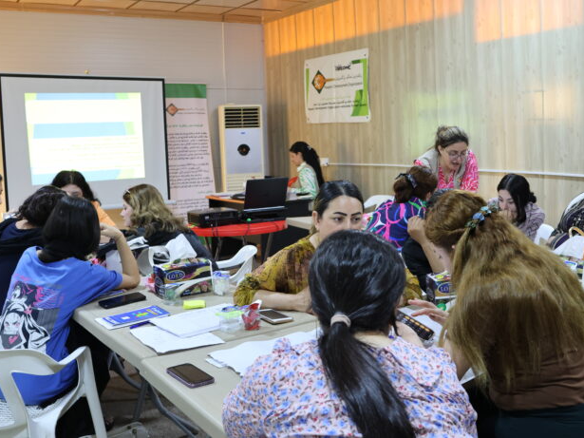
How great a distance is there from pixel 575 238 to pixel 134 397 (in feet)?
8.60

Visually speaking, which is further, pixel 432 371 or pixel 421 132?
pixel 421 132

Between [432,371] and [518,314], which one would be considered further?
[518,314]

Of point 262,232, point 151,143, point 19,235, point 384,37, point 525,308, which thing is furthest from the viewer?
point 151,143

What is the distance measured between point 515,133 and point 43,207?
4.15 metres

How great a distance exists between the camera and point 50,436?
2.43 m

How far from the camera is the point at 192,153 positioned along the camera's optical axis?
9.17m

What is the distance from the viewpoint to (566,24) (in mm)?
5235

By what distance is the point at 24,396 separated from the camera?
2.56m

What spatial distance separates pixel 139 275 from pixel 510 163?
384 centimetres

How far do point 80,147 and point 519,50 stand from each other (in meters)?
5.36

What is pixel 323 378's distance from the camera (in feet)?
4.14

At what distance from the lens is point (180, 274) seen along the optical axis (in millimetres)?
3024

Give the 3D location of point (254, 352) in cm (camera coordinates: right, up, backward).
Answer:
(-12, -44, -219)

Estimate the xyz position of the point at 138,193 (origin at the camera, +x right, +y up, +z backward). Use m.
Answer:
(-0.97, 0.16, -4.19)

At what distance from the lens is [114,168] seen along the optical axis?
8.53 m

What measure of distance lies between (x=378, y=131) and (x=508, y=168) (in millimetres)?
2001

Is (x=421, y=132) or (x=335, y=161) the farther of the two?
(x=335, y=161)

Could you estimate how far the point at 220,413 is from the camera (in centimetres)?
174

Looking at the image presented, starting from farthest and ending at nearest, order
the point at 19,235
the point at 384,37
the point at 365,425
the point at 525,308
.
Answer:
the point at 384,37
the point at 19,235
the point at 525,308
the point at 365,425

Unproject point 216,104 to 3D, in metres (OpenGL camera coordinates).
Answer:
(-1.09, 1.65, -9.44)

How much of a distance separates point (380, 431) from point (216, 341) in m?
1.24

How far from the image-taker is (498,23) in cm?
587
